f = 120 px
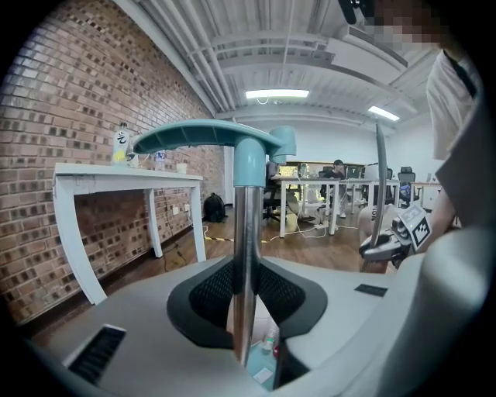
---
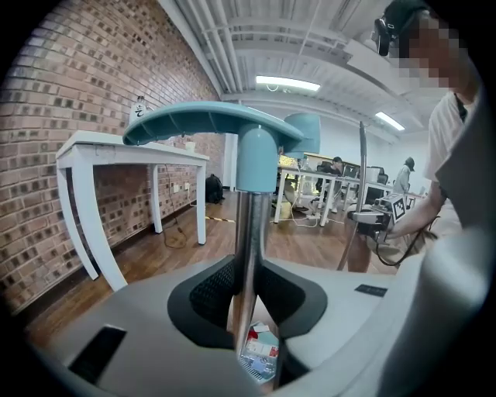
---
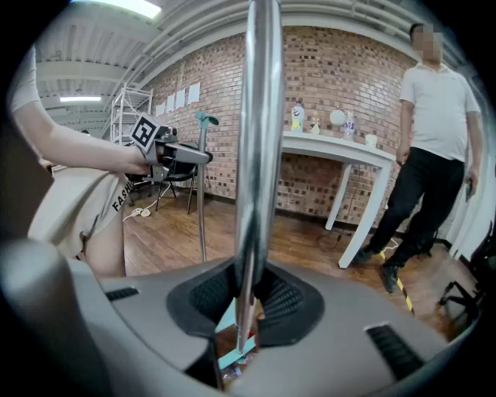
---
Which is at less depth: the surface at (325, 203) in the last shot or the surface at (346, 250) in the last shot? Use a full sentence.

Comparing the surface at (325, 203) in the last shot and the surface at (346, 250) in the last shot, the smaller distance from the camera belongs to the surface at (346, 250) in the last shot.

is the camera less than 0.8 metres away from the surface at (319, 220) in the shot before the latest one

no

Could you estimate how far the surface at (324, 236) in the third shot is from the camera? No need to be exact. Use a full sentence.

From where the picture was taken, the surface at (324, 236) in the third shot is about 1.0 metres away.

